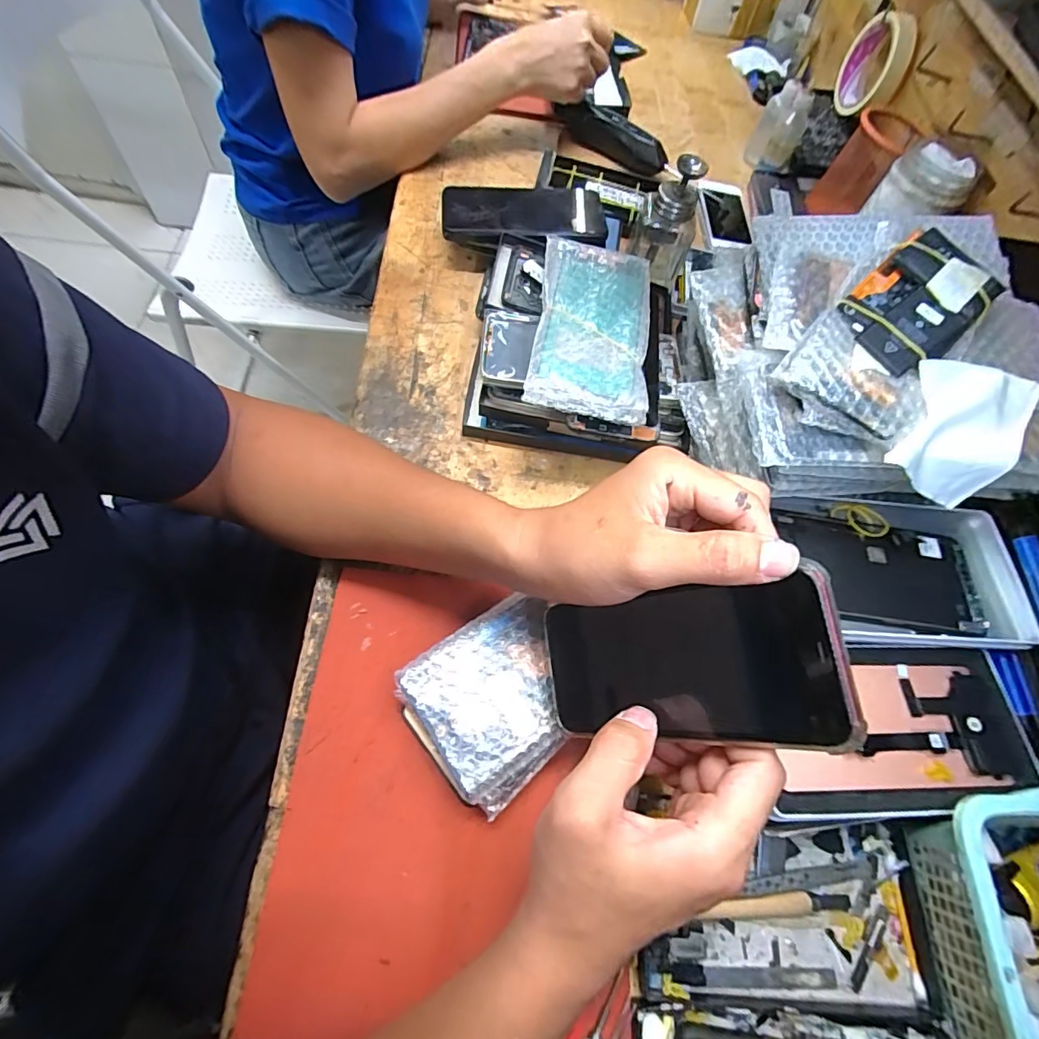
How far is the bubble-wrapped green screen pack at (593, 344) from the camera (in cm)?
39.4
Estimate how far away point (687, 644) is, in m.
0.245
